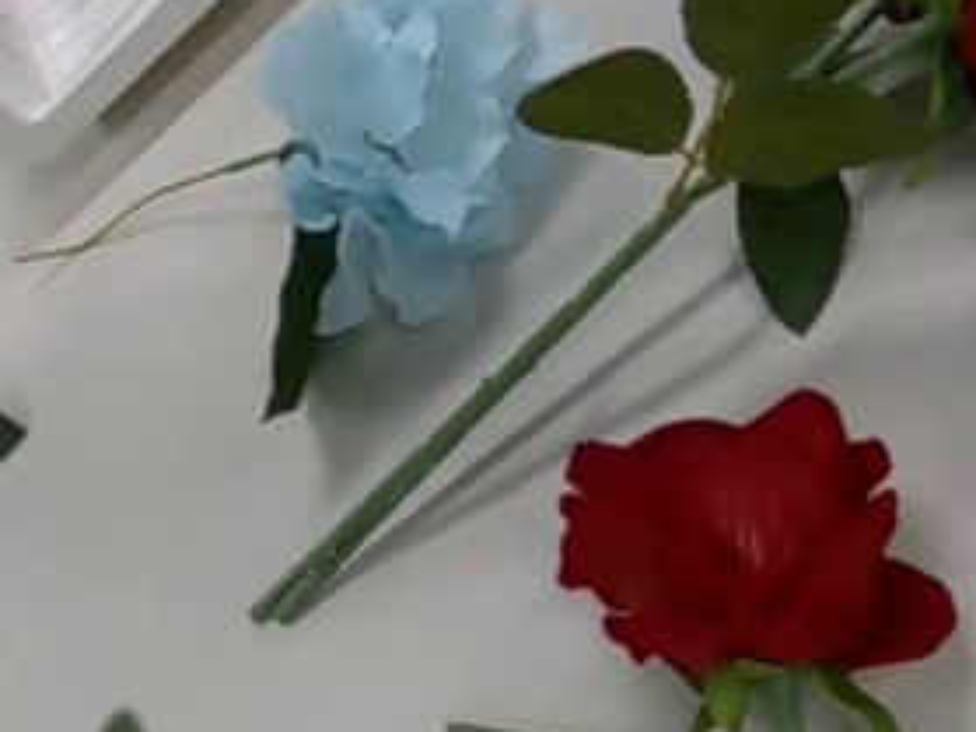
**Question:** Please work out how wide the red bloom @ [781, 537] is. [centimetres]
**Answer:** Measured across, the red bloom @ [781, 537] comes to 7.6 cm.

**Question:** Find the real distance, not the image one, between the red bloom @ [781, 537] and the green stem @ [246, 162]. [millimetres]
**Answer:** Between the red bloom @ [781, 537] and the green stem @ [246, 162], the distance is 348 mm.

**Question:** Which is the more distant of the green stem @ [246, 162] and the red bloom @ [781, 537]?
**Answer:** From the camera's viewpoint, the farther of the green stem @ [246, 162] and the red bloom @ [781, 537] is the green stem.

